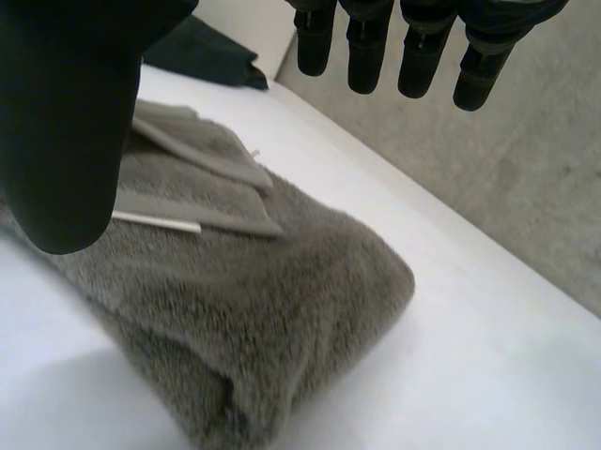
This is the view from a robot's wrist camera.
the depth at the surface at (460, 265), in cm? ~43.2 cm
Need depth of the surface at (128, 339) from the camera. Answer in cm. ~15.4 cm
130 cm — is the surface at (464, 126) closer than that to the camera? Yep
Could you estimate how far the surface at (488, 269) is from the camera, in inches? ~18.7 in
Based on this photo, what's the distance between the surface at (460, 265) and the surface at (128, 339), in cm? ~38.2 cm
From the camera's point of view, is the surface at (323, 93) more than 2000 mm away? Nope
